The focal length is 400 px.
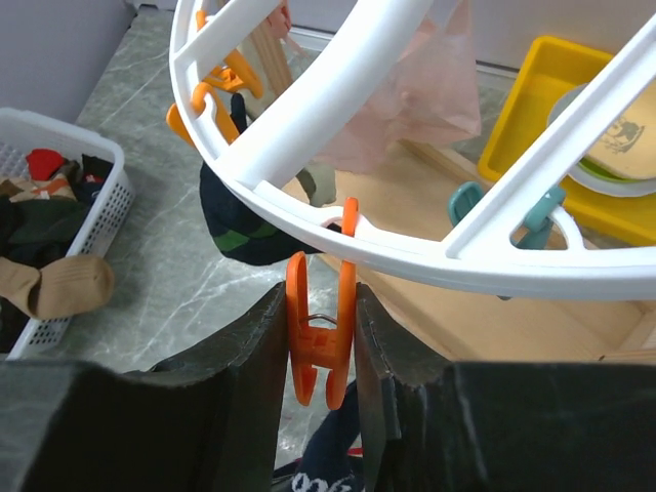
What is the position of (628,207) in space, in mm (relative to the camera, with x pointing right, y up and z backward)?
(406, 50, -552)

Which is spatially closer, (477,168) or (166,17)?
(477,168)

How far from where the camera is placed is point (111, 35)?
0.788m

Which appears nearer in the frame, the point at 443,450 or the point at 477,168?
the point at 443,450

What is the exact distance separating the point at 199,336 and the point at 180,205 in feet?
0.703

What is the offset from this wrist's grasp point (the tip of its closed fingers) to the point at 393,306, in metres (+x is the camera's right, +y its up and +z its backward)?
(0.079, -0.063, -0.372)

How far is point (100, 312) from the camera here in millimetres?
617

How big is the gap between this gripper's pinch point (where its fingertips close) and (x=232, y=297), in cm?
47.6

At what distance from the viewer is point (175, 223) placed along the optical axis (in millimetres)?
643

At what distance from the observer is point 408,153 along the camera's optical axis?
2.045ft

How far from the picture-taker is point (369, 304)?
11.6 cm

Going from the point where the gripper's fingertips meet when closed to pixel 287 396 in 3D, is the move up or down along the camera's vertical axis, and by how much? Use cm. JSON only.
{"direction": "down", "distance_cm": 19.0}

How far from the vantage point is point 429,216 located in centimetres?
59.1

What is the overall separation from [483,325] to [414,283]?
106 mm

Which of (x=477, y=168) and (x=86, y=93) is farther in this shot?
(x=86, y=93)

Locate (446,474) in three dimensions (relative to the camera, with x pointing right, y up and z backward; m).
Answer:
(0.009, -0.018, -0.032)

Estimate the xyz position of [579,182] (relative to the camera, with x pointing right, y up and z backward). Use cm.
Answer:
(33.5, 8.4, -54.8)

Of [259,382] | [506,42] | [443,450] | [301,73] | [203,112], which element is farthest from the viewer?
[301,73]

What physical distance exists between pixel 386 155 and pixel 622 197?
1.101ft

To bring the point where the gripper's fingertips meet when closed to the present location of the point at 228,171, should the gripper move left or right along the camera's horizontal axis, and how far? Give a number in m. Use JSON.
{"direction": "left", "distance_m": 0.039}

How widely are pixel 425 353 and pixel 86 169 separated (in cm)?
68.2

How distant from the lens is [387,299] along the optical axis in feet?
1.725

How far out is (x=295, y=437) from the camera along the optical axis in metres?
0.533

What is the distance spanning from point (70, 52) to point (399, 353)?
2.907 feet

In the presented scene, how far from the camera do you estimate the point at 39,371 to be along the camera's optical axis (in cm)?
3.3

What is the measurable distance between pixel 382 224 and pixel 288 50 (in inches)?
14.62

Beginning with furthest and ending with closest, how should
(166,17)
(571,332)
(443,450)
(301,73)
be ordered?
(166,17)
(301,73)
(571,332)
(443,450)
